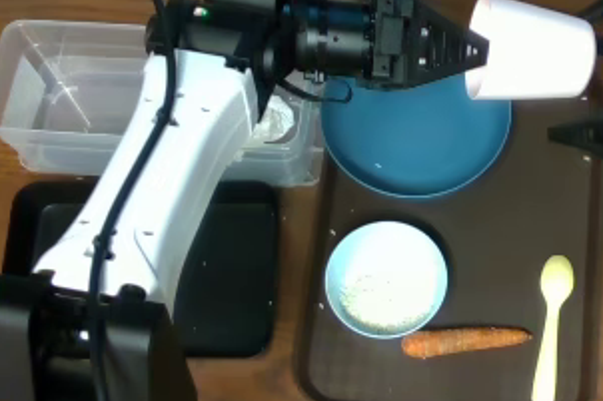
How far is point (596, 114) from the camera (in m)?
0.643
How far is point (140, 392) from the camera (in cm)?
45.3
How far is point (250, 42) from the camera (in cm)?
57.0
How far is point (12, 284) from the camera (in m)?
0.455
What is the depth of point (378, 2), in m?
0.635
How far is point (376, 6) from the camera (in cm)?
63.6
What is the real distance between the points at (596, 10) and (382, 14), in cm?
17.0
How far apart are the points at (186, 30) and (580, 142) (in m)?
0.286
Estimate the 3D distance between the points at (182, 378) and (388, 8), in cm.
29.4
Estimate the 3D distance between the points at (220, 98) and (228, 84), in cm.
1.1
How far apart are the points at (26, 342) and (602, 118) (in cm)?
39.6
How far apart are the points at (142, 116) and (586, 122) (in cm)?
30.2
